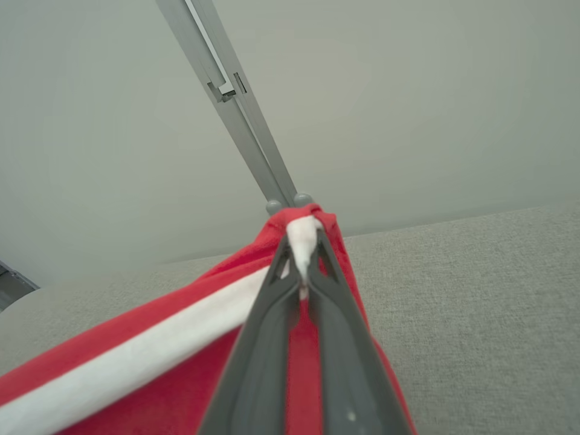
Query: how far is pixel (72, 317) from pixel (521, 40) in real life
A rough figure will do. Answer in a sentence.
Result: I'd say 0.71 meters.
Query: is pixel (72, 317) behind pixel (315, 68) depth-wise
(yes/no)
Result: no
Query: need distance pixel (205, 132) to pixel (16, 241)
A rough figure will do. Answer in a sentence.
Result: My estimate is 0.73 meters.
Query: what is distance of pixel (41, 183) to the camera
A rough figure will do. Answer in a sentence.
Result: That's 0.70 meters.
Query: Range to pixel (368, 70)? A rough figure will do. Tell me briefly.
Result: Looks like 0.46 meters.
Query: which one is more distant pixel (16, 241) or pixel (205, 132)
Tell me briefly.
Result: Pixel (16, 241), by depth.
